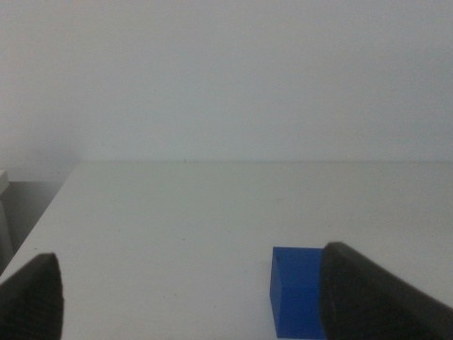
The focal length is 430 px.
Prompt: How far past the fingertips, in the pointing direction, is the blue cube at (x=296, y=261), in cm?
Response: 18.3 cm

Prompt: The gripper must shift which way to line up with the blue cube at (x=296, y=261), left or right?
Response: right

